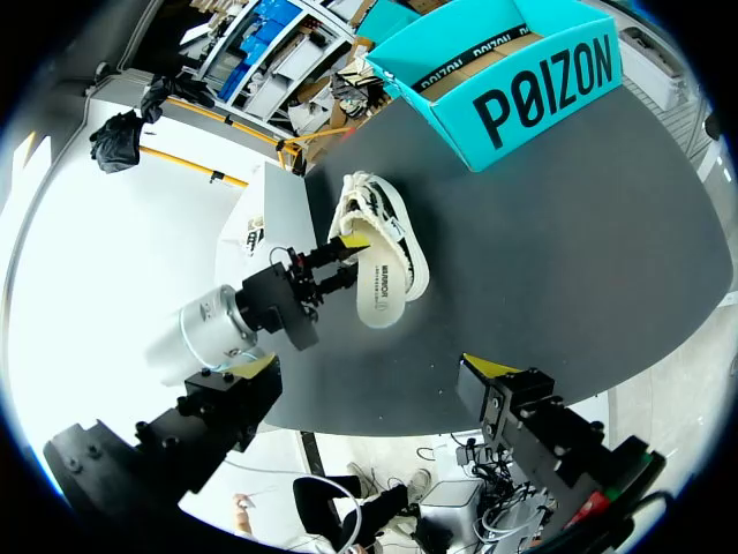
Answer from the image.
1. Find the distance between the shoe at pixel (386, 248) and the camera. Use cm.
33.6 cm
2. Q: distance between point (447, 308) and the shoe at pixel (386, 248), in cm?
12.1 cm
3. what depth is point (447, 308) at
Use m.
0.329 m
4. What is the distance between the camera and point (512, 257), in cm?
28.0 cm
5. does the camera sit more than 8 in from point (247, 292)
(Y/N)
Y
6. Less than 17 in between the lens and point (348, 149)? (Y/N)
N
